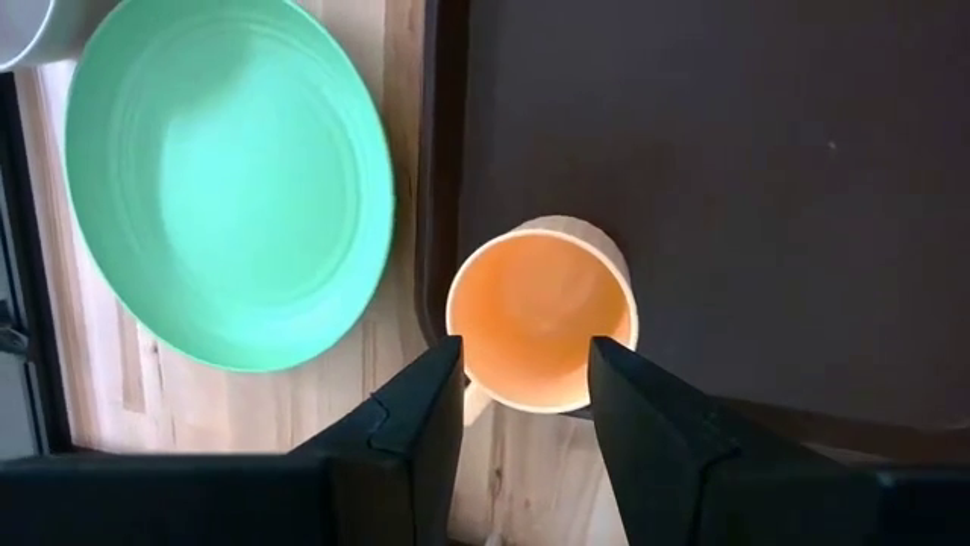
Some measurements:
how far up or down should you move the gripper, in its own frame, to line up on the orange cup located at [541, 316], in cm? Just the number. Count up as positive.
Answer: -7.3
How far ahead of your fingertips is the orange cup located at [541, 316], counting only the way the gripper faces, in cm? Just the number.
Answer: 18.5
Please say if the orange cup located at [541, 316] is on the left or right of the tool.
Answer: right
